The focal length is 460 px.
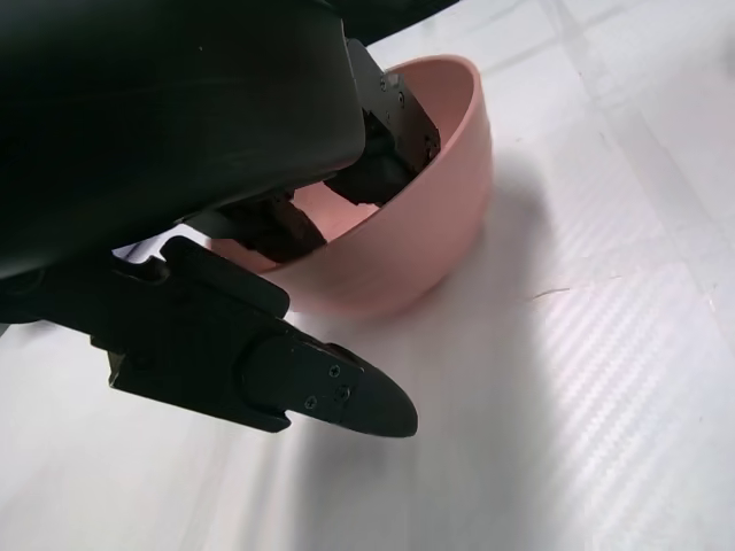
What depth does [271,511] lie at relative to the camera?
6.15 inches

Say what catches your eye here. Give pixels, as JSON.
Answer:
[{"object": "bowl", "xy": [430, 230]}]

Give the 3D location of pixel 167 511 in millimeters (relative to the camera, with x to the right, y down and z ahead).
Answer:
(-84, 96, 183)

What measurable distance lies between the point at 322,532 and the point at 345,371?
7.0 centimetres

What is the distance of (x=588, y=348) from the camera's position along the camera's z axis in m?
0.131

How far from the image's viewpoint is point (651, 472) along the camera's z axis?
0.103 meters

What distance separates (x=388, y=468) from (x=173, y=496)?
0.102m

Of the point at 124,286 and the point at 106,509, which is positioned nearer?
the point at 124,286

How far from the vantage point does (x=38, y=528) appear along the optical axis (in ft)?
0.723

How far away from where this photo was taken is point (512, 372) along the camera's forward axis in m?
0.139

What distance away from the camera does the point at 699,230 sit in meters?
0.136

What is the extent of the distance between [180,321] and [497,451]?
91mm

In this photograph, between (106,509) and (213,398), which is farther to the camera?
(106,509)

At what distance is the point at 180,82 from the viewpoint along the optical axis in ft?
0.202

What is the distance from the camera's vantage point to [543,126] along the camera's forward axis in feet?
0.706

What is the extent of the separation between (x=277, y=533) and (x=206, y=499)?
43 millimetres

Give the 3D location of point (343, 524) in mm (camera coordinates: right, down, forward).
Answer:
(-9, 76, 139)

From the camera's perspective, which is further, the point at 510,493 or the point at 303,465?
the point at 303,465
